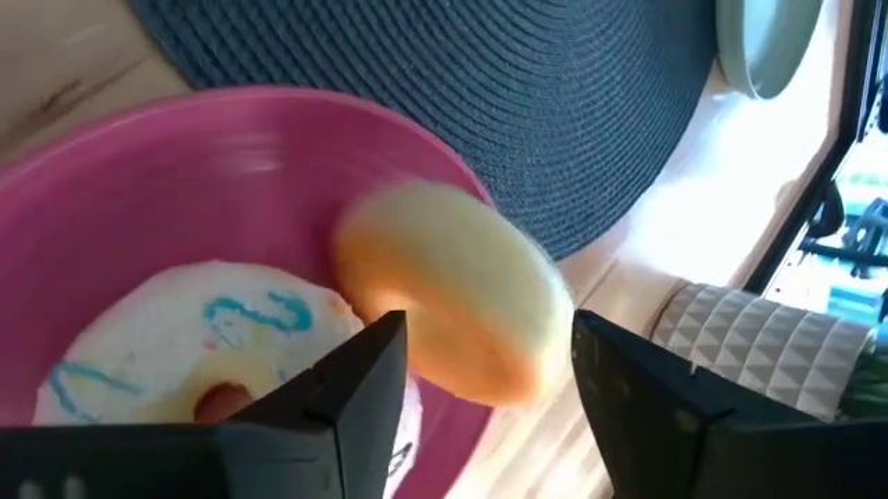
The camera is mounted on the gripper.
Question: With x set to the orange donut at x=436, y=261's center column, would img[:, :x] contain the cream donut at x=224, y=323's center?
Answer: yes

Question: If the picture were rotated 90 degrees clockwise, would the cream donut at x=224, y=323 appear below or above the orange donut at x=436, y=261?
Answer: above

